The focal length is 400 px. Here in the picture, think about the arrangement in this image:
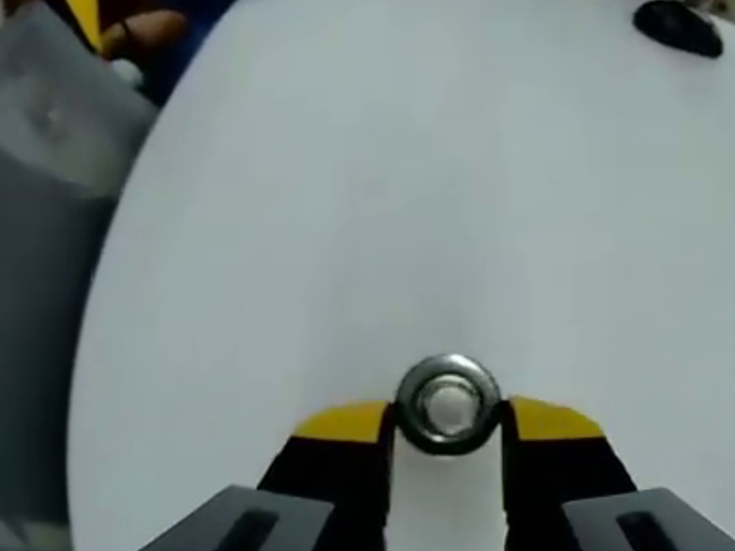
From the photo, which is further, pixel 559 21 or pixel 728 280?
pixel 559 21

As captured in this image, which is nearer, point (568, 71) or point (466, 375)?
point (466, 375)

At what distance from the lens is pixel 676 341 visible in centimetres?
17.2

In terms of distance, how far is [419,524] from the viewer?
0.545 ft

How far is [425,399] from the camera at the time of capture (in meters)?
0.135

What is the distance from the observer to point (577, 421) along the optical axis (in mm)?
86

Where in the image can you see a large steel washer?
[449, 403]

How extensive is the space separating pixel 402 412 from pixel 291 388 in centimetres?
8.6

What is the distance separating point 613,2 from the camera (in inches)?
10.69

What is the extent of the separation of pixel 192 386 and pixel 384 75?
0.794 feet

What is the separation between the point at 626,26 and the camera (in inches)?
10.14

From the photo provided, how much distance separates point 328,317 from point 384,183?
0.279ft

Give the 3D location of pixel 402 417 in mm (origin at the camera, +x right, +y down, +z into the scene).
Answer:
(11, 49, 128)

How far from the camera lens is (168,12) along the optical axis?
534mm

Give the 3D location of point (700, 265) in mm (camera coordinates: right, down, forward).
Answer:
(206, 1, 182)

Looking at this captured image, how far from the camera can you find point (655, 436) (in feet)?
0.519

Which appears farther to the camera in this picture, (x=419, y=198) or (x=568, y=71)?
(x=568, y=71)

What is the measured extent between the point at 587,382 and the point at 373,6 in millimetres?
338
